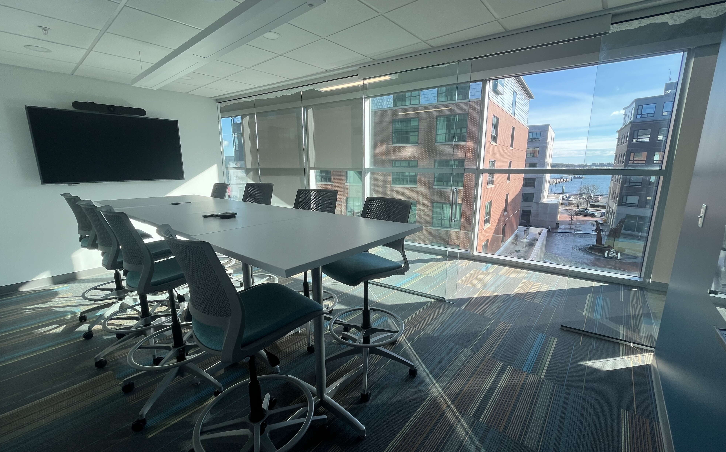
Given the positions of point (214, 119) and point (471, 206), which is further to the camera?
point (214, 119)

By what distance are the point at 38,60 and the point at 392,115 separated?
423cm

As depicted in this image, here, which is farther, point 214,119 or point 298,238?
point 214,119

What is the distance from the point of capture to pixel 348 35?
3106 millimetres

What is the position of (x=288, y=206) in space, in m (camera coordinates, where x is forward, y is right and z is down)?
(5.64, -1.41, -0.36)

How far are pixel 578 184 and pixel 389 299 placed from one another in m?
2.71

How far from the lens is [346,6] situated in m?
2.50

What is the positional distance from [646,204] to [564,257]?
187cm

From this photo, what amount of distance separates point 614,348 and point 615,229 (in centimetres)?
98

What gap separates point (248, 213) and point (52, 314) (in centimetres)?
249

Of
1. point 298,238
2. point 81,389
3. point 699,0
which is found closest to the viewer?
point 298,238

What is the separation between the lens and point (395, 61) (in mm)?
3865

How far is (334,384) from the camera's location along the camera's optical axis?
1903 millimetres

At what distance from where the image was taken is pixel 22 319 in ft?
9.92

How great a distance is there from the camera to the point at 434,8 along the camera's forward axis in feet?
8.35

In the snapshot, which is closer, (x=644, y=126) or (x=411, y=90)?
(x=644, y=126)

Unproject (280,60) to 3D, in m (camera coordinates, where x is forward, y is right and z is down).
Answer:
(3.80, -1.06, -2.13)

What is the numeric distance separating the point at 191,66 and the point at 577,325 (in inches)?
179

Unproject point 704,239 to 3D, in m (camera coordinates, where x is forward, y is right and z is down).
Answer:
(1.50, 1.75, 0.07)

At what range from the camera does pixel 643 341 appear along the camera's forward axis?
2.38 metres

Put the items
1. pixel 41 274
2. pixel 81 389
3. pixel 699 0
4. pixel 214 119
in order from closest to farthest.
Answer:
pixel 81 389
pixel 699 0
pixel 41 274
pixel 214 119

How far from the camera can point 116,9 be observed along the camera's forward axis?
2464 millimetres

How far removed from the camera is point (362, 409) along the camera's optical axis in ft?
5.85
